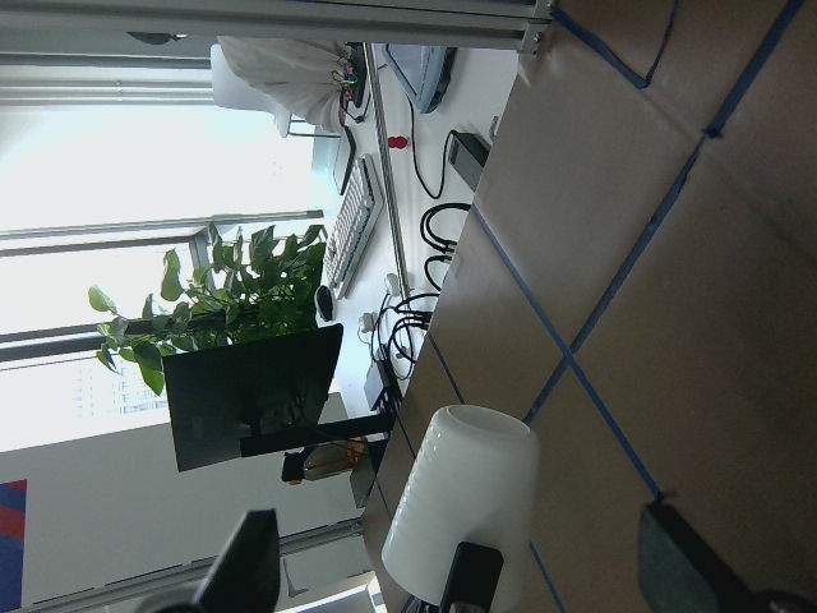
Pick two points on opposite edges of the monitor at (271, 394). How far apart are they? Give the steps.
Real size ≈ 30.7 cm
Edge pixels: (170, 414), (330, 384)
Size in the image = √((330 - 170)² + (414 - 384)²) = 163 px
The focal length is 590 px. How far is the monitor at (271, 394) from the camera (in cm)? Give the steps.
Depth = focal length × real size / size in the image = 590 × 30.7 / 163 = 111.1 cm
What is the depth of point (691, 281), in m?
0.442
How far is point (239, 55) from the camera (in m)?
1.525
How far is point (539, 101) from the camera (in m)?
0.581
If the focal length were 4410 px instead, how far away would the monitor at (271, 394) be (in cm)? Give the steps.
Depth = focal length × real size / size in the image = 4410 × 30.7 / 163 = 830.6 cm
